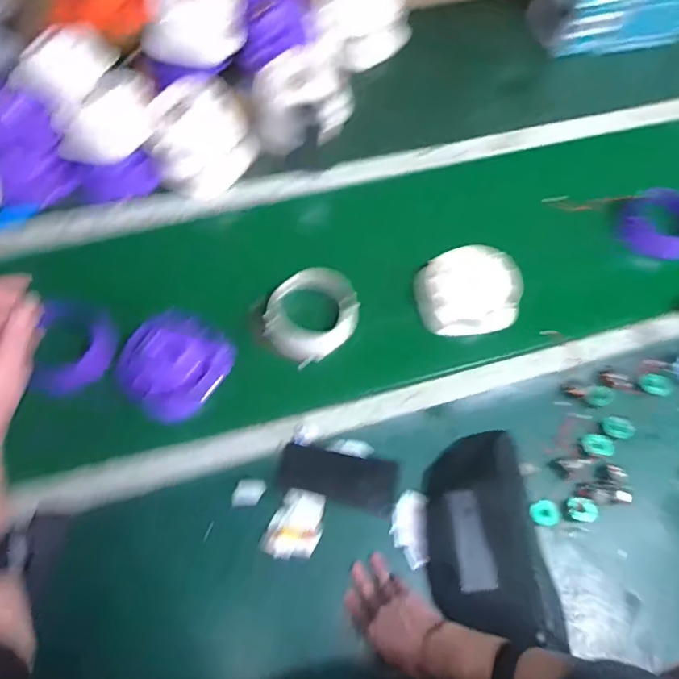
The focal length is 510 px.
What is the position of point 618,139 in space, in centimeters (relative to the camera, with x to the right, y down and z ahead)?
(58.5, -41.8, 106.1)

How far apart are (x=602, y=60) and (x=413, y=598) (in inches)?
43.79

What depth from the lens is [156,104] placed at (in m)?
0.809

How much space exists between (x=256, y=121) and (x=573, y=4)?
2.186ft

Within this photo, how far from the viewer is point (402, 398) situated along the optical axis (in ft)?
2.436

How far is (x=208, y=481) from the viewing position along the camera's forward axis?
2.250 feet

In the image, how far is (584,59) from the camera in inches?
41.96

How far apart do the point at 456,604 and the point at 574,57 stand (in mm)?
1078

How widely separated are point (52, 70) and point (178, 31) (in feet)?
0.690

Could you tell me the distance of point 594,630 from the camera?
619 mm

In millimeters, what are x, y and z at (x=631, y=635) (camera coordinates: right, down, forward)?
(372, 376, 645)

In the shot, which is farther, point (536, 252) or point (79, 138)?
point (536, 252)

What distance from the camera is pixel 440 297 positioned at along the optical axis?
0.785 m

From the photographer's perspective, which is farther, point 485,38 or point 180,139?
point 485,38

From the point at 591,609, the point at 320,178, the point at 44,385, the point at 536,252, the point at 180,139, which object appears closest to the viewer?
the point at 591,609

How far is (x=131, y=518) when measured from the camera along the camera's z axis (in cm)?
64.0

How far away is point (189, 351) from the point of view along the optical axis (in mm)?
702

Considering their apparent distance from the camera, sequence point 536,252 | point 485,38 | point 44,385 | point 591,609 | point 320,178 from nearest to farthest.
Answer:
point 591,609 < point 44,385 < point 320,178 < point 485,38 < point 536,252

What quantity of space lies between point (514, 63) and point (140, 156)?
0.802 metres

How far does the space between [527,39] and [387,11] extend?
326 mm

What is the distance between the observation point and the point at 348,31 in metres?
0.932

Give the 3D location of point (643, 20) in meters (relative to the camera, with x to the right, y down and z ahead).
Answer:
(0.602, -0.631, 1.002)

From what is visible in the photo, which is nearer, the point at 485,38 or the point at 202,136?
the point at 202,136
